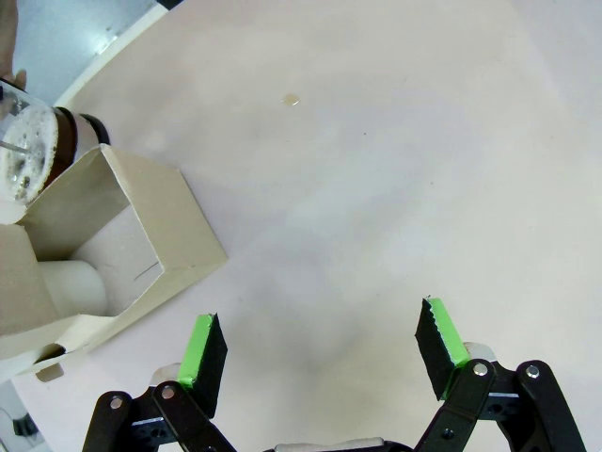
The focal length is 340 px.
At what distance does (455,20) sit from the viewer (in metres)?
0.233

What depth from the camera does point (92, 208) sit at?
232 mm

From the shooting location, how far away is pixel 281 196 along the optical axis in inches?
9.72

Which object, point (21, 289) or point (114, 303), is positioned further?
point (114, 303)

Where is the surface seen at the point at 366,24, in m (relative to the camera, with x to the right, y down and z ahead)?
(0.055, -0.171, 0.245)

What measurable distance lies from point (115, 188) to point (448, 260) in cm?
24.9

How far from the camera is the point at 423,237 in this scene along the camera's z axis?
0.230 meters

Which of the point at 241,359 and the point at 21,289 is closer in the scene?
the point at 21,289

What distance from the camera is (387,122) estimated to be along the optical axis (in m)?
0.238

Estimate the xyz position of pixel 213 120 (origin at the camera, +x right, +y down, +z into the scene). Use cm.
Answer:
(-7.1, -8.9, 25.9)

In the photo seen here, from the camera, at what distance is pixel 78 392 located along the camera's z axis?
10.53 inches

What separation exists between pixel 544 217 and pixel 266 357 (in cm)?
23.8

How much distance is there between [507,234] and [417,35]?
175 mm

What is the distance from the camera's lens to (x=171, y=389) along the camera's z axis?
0.090 m

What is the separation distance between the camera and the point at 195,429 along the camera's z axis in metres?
0.075

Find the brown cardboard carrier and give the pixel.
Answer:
(142, 236)

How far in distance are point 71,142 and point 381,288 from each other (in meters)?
0.250

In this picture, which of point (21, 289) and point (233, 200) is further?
point (233, 200)
